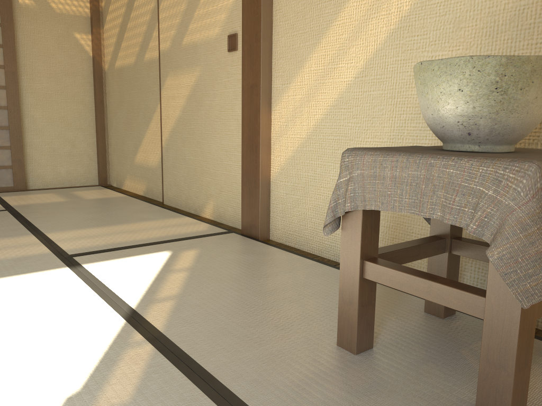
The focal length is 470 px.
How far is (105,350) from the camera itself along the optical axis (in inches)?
53.7

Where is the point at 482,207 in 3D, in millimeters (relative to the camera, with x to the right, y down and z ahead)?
(445, 9, 984)

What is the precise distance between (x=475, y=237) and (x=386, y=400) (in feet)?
2.73

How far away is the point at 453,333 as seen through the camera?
151 cm

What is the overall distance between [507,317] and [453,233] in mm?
618

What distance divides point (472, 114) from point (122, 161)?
13.2 ft

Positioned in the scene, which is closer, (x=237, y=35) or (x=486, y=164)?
(x=486, y=164)

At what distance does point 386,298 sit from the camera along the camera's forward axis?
1804 millimetres

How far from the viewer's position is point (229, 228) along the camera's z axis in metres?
3.01

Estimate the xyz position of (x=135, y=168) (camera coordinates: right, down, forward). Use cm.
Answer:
(-126, -32, 437)

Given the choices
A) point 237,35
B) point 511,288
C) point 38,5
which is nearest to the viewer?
point 511,288

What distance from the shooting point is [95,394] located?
114cm

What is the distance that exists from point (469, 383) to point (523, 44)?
42.4 inches

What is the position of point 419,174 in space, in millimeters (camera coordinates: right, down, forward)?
(352, -68, 1109)

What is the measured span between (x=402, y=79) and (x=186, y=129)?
6.34ft

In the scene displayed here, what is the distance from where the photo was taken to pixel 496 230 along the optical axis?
38.4 inches

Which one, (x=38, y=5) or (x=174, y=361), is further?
(x=38, y=5)

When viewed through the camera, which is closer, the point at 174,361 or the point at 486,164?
the point at 486,164

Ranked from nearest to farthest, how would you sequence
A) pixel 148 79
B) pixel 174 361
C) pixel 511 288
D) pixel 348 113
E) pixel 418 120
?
pixel 511 288 → pixel 174 361 → pixel 418 120 → pixel 348 113 → pixel 148 79

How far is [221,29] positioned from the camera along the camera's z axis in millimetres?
2957

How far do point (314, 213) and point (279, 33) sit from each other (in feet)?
3.21

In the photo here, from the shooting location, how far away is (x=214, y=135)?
3140 mm

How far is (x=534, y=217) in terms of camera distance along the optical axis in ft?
3.02
